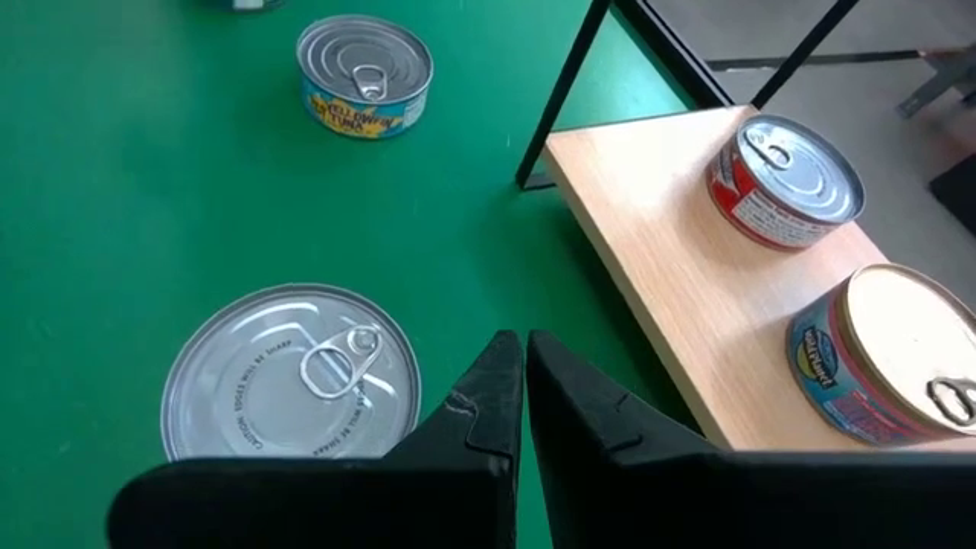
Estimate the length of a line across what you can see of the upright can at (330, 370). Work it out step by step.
Real size ≈ 8.5 cm
Edge pixels: (169, 372), (418, 370)
Size in the image = √((418 - 169)² + (372 - 370)²) = 249 px
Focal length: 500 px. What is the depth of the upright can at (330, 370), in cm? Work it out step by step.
Depth = focal length × real size / size in the image = 500 × 8.5 / 249 = 17.1 cm
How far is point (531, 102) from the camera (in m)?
0.386
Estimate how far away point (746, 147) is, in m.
0.293
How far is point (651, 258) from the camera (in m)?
0.272
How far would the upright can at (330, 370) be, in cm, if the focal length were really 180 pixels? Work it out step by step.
Depth = focal length × real size / size in the image = 180 × 8.5 / 249 = 6.1 cm
